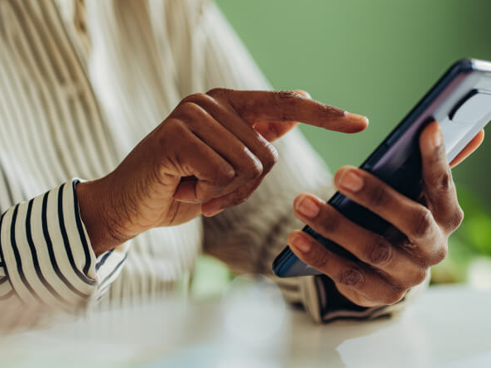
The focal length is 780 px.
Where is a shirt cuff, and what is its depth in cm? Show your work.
Location: (50, 250)
Edge pixels: (36, 196), (66, 310)
Apparent span = sqrt((66 - 36)^2 + (310 - 196)^2) = 118 px
Real span: about 6.6 cm
Distance = focal length * real span / apparent span = 780 * 6.6 / 118 = 43.6 cm
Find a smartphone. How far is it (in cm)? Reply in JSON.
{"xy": [401, 147], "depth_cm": 38.2}
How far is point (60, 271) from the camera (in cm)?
43.9
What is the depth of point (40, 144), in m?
0.629
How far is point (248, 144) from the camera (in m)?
0.414
